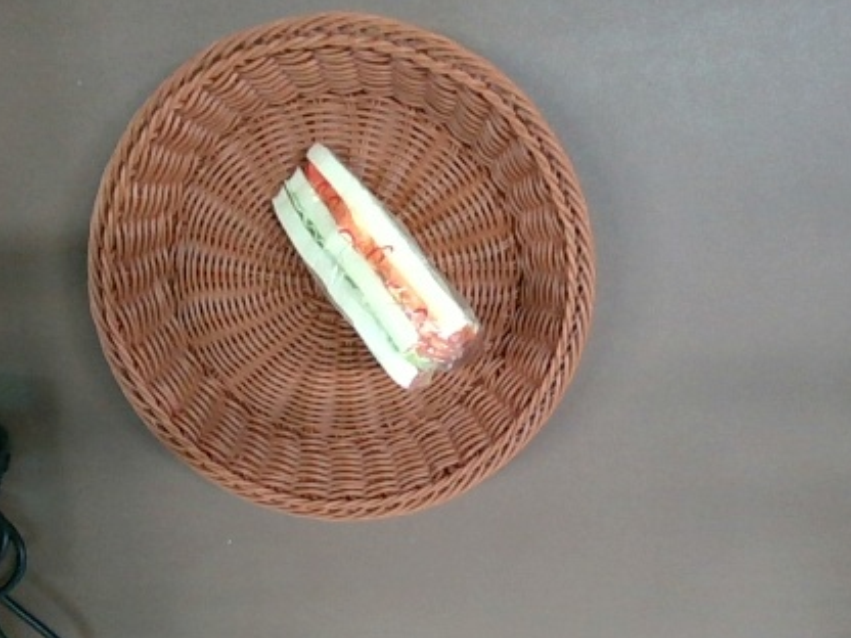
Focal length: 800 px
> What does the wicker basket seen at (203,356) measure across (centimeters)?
29.1 cm
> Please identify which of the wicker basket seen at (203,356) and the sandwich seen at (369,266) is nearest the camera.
the sandwich
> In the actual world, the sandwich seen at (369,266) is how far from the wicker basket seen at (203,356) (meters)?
0.156 m
